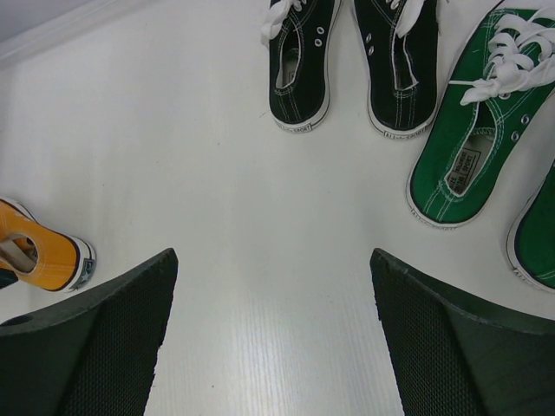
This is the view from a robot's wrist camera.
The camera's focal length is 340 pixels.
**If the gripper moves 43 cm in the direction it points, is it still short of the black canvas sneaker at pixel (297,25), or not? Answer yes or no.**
no

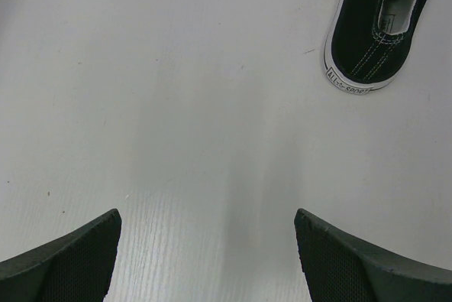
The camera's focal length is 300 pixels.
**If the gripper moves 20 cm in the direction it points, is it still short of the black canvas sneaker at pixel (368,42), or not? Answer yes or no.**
no

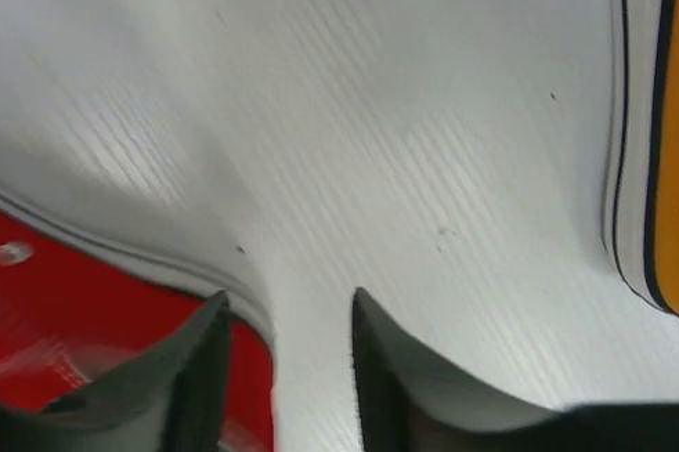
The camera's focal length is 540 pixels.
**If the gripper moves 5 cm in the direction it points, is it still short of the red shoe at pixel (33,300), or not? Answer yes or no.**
no

